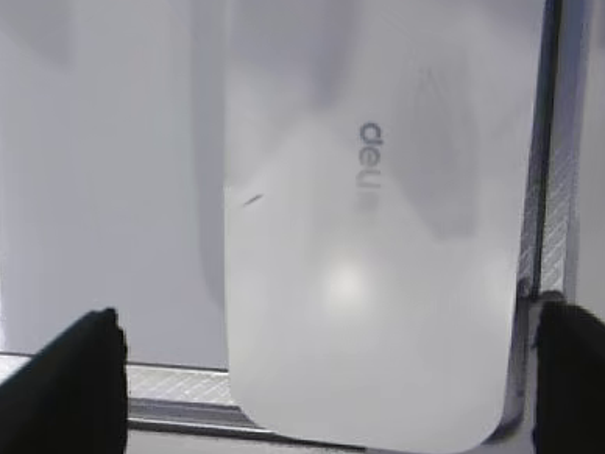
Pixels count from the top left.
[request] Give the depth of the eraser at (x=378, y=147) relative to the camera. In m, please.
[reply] 0.153 m
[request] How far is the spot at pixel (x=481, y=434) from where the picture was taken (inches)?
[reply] 6.8 in
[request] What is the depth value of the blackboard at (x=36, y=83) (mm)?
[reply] 202 mm
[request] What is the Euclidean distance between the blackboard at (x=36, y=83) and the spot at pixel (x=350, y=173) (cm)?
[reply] 9.6 cm
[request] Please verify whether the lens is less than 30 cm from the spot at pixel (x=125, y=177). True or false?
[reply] True
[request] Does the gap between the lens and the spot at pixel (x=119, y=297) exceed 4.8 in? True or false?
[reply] True
